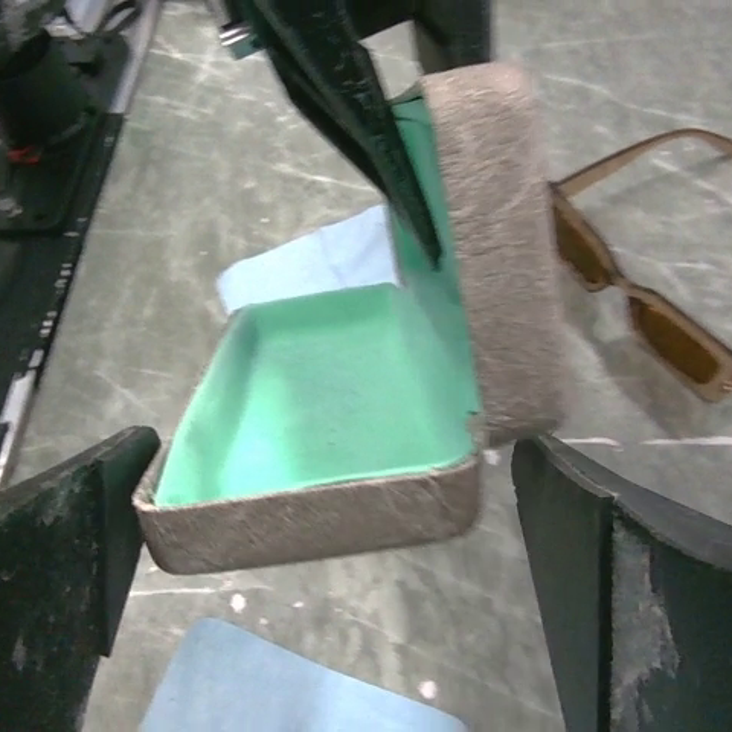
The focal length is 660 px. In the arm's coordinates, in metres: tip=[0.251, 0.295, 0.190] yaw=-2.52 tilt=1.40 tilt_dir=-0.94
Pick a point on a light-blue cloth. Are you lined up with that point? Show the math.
Light-blue cloth: pixel (238, 685)
Where the gripper would land if lowered straight down: (383, 600)
Gap right in the picture ≈ -0.065 m
Gap up in the picture ≈ -0.036 m
Picture right, in the arm's axes = (cos(yaw), sin(yaw)) = (cos(-2.52), sin(-2.52)) = (-0.813, -0.582)
Picture up, in the arm's axes = (-sin(yaw), cos(yaw)) = (0.582, -0.813)
Move = gap right × picture right + gap up × picture up = -0.065 × (-0.813, -0.582) + (-0.036) × (0.582, -0.813) = (0.032, 0.067) m
Target = tip + move = (0.251, 0.295) + (0.032, 0.067) = (0.283, 0.362) m
Length of the move = √(0.032² + 0.067²) = 0.074 m
Lined up (within 0.02 m)? 0.074 ≥ 0.02, so no
